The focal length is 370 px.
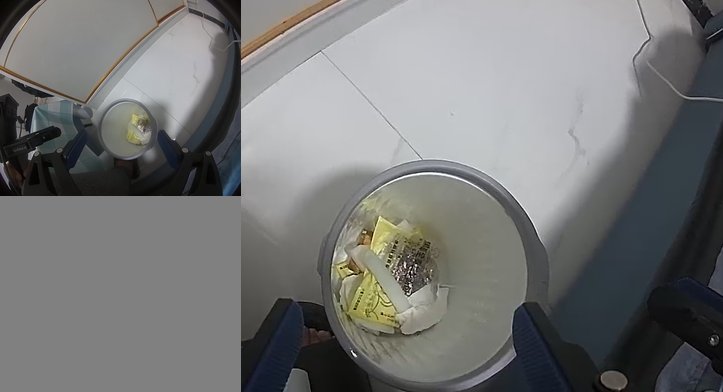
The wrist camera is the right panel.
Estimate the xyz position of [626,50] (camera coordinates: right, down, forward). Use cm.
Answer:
(37.0, -35.2, 81.6)

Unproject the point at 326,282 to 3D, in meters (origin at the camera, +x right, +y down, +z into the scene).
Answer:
(-0.118, 0.067, 0.263)

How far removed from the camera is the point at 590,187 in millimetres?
659

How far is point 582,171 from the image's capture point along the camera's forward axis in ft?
2.164

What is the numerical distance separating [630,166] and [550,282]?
0.307 m

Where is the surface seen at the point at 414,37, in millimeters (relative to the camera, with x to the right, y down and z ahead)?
(-103, -268, 579)

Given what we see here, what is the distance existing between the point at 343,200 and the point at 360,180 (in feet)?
0.120

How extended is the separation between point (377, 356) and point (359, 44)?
0.462 meters

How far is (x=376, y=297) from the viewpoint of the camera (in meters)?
0.445

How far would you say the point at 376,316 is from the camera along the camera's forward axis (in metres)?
0.438

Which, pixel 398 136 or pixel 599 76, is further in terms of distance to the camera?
pixel 599 76

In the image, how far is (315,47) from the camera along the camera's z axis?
0.476m

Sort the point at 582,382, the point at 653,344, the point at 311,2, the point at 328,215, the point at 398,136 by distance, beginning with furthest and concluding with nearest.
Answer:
the point at 398,136
the point at 328,215
the point at 311,2
the point at 653,344
the point at 582,382

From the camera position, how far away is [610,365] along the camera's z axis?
348 millimetres

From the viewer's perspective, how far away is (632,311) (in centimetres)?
38.3

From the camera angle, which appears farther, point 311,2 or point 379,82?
point 379,82

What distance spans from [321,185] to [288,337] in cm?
41.8

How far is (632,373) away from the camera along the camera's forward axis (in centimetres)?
32.5

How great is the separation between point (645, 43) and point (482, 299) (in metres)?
0.822

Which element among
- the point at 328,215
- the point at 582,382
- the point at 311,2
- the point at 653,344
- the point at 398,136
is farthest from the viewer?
the point at 398,136

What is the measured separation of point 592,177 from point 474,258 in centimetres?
33.4

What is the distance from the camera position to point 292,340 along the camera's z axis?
0.312ft

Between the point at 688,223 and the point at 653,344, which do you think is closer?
the point at 653,344
